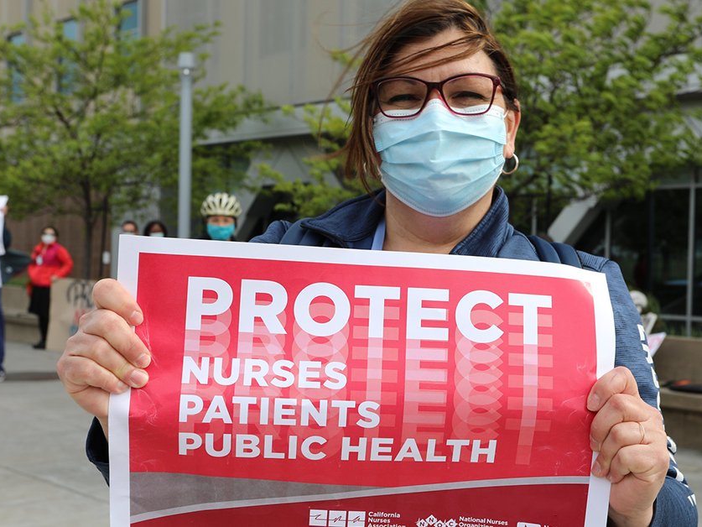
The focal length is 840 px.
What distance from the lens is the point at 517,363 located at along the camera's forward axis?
1.41 m

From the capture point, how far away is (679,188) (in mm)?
13544

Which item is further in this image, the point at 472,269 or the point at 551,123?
the point at 551,123

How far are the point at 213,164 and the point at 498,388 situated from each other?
1579cm

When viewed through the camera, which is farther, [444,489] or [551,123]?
[551,123]

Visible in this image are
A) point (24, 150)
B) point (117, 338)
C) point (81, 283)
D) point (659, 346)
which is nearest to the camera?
point (117, 338)

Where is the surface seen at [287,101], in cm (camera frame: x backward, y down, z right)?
(-1658, -316, -124)

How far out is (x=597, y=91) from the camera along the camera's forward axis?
8.74 m

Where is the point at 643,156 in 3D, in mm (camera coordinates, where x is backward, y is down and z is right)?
(-8901, -1155, 3157)

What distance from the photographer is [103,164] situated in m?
16.0

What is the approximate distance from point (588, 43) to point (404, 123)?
7701 mm

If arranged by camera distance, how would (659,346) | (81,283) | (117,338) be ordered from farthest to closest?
(81,283) → (659,346) → (117,338)

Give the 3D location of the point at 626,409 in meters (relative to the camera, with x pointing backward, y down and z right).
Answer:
(-1.32, 0.23, 0.44)

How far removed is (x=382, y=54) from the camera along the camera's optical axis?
1.68 m

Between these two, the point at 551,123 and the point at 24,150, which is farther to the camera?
the point at 24,150

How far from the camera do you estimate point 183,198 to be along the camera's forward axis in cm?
1249

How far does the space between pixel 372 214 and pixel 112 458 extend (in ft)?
2.34

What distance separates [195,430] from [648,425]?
0.75 m

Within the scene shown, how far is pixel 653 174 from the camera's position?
1052cm

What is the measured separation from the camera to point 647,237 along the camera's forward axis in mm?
14137

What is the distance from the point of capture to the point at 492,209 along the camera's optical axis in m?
1.73

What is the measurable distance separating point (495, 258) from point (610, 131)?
7889mm

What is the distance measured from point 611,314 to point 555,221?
1350cm
